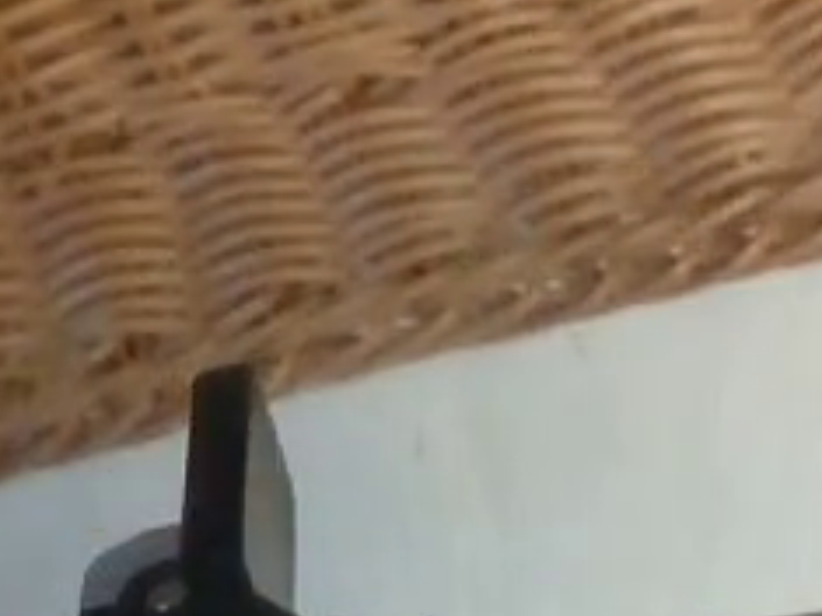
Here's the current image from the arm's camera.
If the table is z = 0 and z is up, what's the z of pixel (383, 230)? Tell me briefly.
It's 4.5 centimetres up.
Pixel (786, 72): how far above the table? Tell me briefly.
It's 3.4 centimetres up.
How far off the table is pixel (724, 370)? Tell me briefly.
It's 0.0 centimetres up.
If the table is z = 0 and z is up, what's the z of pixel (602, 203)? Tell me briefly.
It's 5.0 centimetres up.
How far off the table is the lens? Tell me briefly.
The camera is at 35.3 centimetres.
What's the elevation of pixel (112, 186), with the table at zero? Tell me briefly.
It's 2.2 centimetres up.
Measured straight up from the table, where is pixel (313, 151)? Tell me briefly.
It's 2.5 centimetres up.
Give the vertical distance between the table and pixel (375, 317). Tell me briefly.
Its height is 5.9 centimetres.
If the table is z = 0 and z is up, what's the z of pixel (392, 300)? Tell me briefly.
Its height is 5.8 centimetres.
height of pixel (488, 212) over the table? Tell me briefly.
Its height is 4.6 centimetres.
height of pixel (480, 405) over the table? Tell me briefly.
Its height is 0.0 centimetres.
